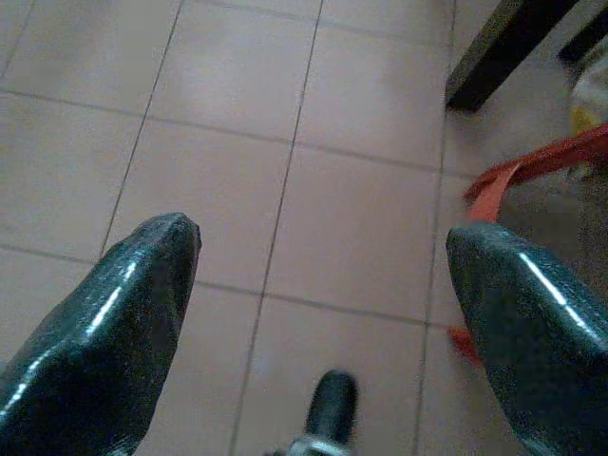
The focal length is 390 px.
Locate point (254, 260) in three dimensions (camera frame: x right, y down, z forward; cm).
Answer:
(-8.7, 6.8, 68.1)

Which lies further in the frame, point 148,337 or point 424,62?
point 424,62

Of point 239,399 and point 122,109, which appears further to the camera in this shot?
point 122,109

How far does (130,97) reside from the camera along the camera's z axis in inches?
30.53

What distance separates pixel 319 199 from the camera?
0.723 meters

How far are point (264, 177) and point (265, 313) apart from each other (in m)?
0.254

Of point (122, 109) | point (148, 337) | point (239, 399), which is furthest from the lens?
point (122, 109)

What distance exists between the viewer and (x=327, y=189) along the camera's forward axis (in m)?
0.730

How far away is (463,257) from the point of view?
93 mm

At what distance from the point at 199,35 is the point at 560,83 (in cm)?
78.6

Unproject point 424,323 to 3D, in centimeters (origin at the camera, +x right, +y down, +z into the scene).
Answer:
(20.3, 17.1, 64.8)

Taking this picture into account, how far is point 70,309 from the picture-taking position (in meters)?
0.063

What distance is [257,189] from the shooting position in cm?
72.5

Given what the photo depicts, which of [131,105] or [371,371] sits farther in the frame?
[131,105]

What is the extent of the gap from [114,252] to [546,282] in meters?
0.080

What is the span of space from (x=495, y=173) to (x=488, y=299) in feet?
2.213

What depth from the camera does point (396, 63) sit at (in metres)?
0.828

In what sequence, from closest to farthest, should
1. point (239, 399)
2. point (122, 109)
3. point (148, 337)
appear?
point (148, 337) < point (239, 399) < point (122, 109)

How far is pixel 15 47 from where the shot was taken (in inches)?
31.54

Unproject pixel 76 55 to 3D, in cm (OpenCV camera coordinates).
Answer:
(-47.3, -34.6, 80.0)

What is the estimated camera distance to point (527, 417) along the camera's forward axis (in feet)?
0.231

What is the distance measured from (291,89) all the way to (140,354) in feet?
2.573
